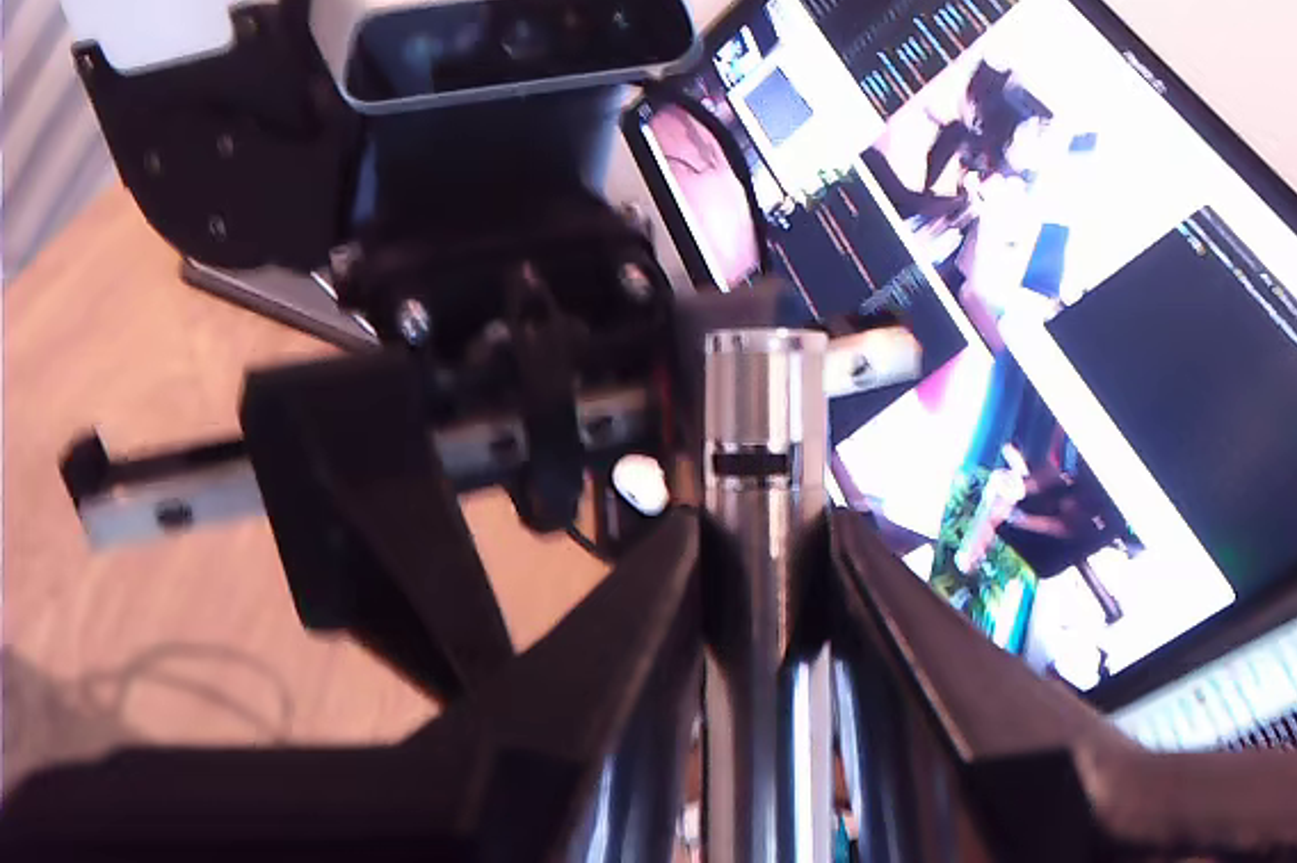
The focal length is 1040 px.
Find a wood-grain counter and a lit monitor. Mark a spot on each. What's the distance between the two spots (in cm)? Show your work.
Wood-grain counter: pixel (138, 336), depth ≈ 59.2 cm
Lit monitor: pixel (1142, 364), depth ≈ 61.9 cm
Gap across the image ≈ 58.0 cm
Depth gap = 61.9 - 59.2 = 2.7 cm
Total distance = sqrt(gap across the image^2 + depth gap^2) = sqrt(58.0^2 + 2.7^2) = 58.1 cm
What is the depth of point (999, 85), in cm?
72.6
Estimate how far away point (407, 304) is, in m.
0.214
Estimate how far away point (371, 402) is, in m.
0.187
